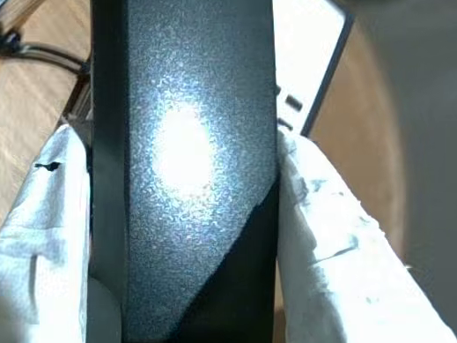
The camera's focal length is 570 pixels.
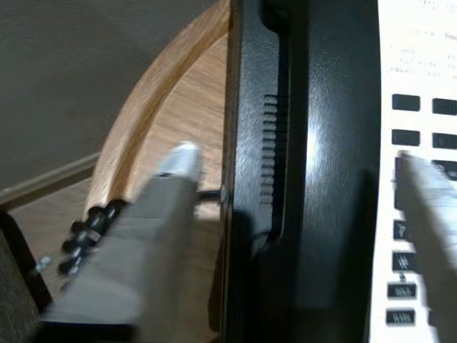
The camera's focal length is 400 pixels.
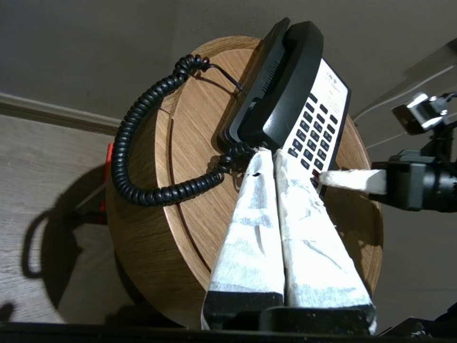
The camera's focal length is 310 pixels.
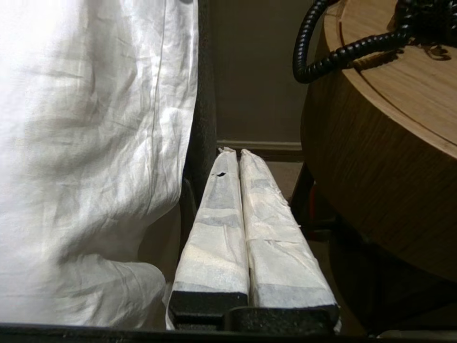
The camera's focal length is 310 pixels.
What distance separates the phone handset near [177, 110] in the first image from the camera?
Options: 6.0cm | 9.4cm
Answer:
9.4cm
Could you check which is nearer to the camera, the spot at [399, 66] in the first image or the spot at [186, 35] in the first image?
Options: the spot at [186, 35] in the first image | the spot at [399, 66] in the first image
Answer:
the spot at [186, 35] in the first image
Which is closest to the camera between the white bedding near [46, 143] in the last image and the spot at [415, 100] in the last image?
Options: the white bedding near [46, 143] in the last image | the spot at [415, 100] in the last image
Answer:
the white bedding near [46, 143] in the last image
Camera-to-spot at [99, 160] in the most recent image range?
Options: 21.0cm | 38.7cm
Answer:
21.0cm
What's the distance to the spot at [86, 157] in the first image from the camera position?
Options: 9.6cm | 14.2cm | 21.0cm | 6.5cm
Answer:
9.6cm
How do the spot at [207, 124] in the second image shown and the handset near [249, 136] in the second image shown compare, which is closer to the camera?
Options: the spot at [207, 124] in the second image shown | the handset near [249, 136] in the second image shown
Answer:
the handset near [249, 136] in the second image shown
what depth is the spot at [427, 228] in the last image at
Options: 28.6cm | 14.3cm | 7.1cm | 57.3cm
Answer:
28.6cm
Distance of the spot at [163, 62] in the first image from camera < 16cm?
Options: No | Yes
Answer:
Yes
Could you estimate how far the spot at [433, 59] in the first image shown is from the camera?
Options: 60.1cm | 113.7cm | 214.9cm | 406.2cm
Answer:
113.7cm
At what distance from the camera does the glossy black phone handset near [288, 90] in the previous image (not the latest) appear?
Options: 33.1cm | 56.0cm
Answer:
33.1cm
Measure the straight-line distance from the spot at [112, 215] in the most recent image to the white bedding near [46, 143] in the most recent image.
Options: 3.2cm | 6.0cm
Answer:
6.0cm
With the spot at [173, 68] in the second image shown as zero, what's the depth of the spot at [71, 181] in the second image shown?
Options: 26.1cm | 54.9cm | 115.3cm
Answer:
54.9cm
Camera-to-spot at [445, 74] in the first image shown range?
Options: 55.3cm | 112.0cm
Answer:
112.0cm
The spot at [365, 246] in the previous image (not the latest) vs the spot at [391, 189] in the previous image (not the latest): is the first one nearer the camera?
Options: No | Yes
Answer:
No
